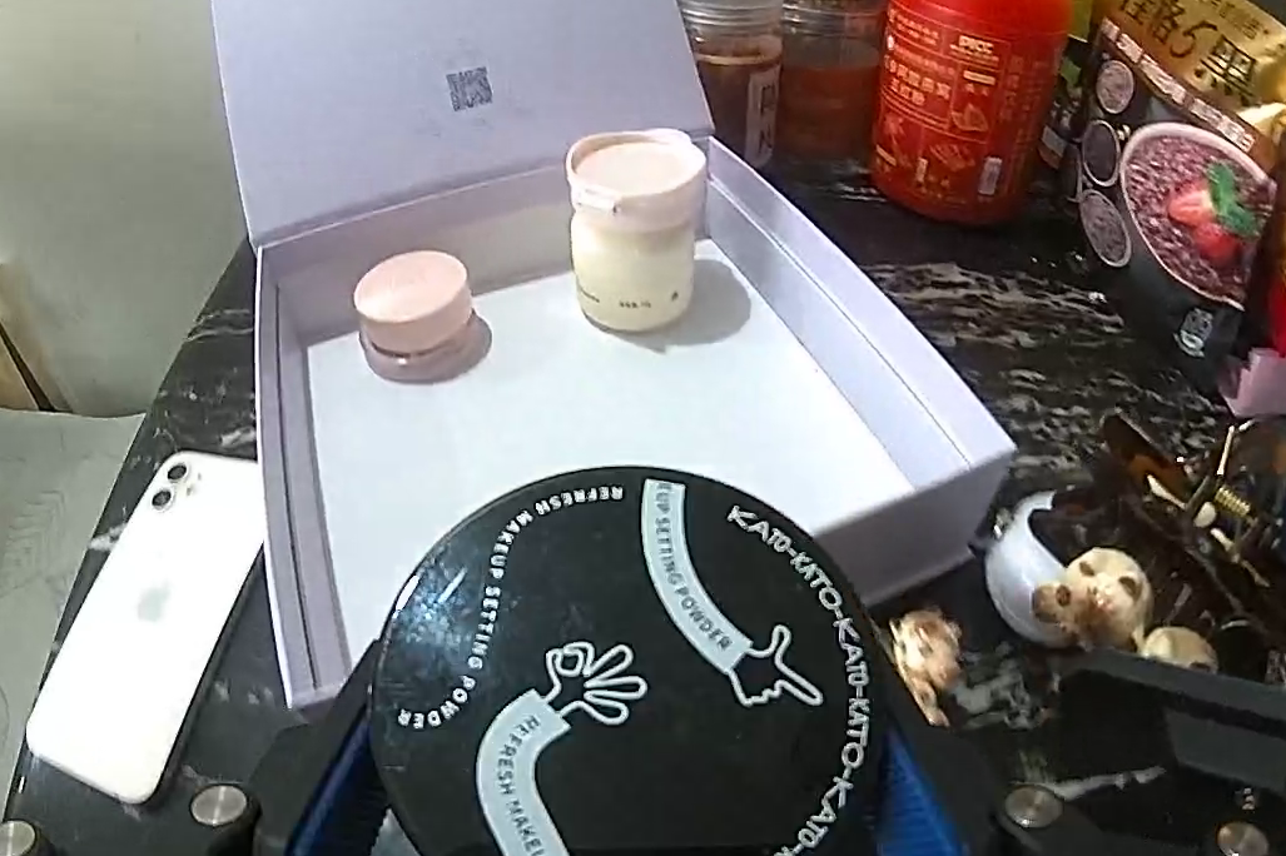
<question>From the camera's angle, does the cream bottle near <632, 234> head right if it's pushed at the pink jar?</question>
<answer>no</answer>
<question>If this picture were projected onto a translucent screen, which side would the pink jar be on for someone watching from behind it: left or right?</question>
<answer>right</answer>
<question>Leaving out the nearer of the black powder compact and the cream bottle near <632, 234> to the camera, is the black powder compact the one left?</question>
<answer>no</answer>
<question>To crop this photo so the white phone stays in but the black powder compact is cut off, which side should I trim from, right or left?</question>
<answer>right</answer>
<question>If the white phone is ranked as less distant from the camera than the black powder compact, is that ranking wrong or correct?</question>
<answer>wrong</answer>
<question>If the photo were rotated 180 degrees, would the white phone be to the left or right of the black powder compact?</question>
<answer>right</answer>
